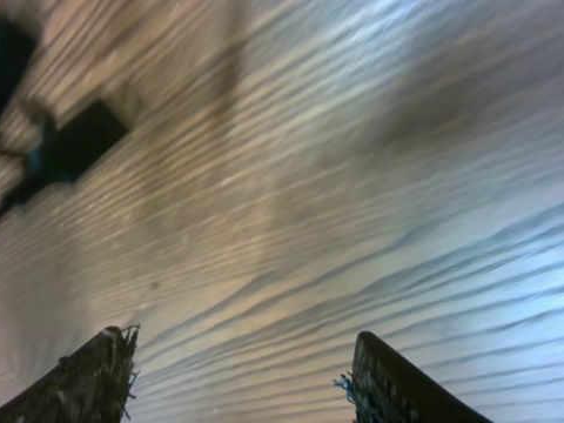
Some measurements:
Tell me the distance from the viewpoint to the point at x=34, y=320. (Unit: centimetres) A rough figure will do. 29
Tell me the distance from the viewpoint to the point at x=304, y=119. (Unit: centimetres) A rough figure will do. 14
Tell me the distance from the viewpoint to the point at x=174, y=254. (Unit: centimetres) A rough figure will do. 20
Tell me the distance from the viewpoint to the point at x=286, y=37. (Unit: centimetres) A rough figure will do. 13
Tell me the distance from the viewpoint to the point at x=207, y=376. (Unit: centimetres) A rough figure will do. 23
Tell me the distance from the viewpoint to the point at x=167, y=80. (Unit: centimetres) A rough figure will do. 16
